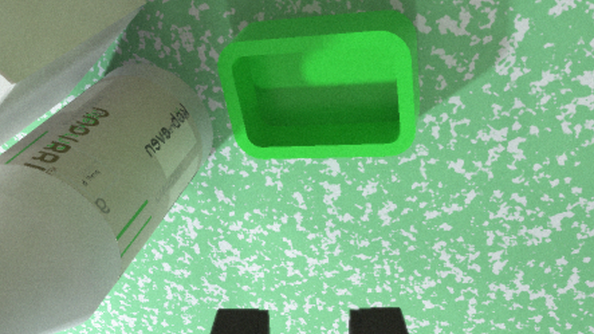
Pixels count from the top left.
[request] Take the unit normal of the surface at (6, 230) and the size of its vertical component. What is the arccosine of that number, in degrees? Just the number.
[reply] 59
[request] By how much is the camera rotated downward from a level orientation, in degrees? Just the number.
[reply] 56
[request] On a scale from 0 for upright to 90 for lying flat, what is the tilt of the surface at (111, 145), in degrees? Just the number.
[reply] 0
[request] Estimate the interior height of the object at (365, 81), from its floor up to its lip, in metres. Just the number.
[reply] 0.021
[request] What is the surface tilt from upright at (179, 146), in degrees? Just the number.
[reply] 0
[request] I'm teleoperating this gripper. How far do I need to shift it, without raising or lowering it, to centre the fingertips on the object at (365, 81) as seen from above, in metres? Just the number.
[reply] 0.027
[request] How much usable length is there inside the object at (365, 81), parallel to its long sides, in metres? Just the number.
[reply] 0.069
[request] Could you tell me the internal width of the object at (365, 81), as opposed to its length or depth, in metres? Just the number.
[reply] 0.043
